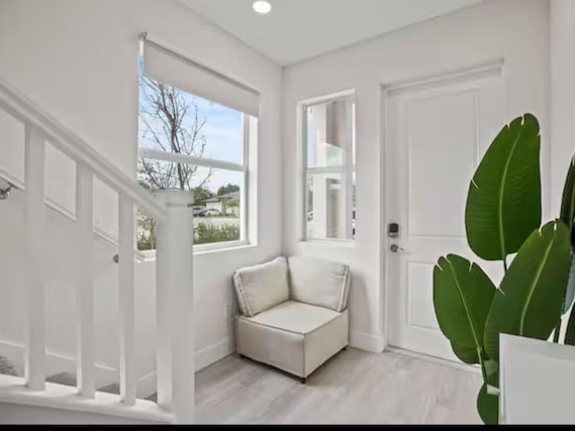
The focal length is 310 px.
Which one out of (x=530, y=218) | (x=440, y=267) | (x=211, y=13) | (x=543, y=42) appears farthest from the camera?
(x=211, y=13)

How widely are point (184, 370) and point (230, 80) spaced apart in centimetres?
236

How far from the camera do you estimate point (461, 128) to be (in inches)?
95.4

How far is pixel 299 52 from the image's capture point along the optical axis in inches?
117

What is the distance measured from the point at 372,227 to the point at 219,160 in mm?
1487

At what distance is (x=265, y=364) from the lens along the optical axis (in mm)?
2479

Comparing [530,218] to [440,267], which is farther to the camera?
[440,267]

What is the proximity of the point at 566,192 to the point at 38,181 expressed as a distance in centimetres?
158

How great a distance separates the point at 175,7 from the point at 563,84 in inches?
101

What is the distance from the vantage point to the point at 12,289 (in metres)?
1.53

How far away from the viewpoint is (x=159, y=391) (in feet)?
3.90

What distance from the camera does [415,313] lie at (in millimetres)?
2630

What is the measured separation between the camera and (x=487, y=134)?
7.60 ft

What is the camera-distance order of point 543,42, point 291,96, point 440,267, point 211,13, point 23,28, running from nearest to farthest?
point 440,267 < point 23,28 < point 543,42 < point 211,13 < point 291,96

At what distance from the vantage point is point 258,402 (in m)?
1.99

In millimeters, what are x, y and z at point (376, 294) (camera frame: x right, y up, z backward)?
(798, -703, -2696)

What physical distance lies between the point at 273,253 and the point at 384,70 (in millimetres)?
2023

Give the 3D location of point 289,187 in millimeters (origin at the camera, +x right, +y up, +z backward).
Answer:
(29, 298, -3229)

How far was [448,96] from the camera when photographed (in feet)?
8.16

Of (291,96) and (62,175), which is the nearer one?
(62,175)

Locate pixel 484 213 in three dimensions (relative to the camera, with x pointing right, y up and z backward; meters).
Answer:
(0.67, 0.01, -1.00)

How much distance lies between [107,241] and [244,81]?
1.80 meters
